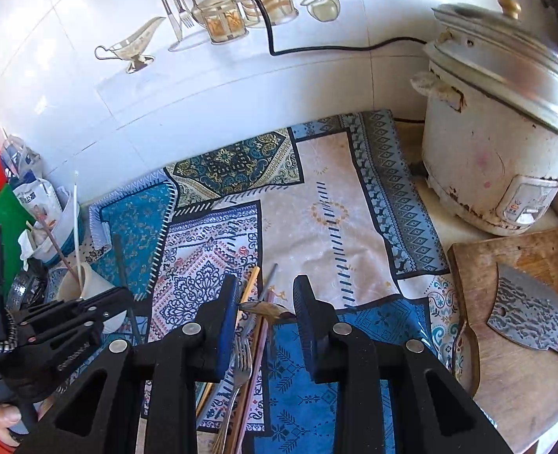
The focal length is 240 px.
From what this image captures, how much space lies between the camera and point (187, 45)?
253 mm

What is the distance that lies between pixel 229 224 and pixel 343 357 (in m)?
0.32

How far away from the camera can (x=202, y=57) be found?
0.899ft

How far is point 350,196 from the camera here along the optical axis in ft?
1.16

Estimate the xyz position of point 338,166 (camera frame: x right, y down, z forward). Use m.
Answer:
(0.100, -0.100, 0.384)

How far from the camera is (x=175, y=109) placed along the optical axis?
334mm

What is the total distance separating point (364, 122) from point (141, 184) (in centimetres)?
42.9

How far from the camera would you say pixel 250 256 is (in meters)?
0.33

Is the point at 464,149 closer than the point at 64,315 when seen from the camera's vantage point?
No

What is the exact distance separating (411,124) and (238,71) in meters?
0.30

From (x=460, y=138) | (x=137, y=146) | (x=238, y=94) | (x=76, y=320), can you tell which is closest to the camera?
(x=76, y=320)

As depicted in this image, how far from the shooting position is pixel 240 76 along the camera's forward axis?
0.30 metres

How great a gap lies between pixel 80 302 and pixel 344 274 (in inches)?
11.07

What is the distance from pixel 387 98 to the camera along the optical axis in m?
0.33

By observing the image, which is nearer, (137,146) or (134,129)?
(134,129)

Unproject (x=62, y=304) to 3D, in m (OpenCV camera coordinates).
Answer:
(-0.192, 0.071, 0.143)

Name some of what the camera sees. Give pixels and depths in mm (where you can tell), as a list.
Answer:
- black cable [309,48]
- cloth-covered tabletop [329,215]: 330 mm
- white tiled wall [231,93]: 326 mm

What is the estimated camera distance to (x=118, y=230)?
1.418ft
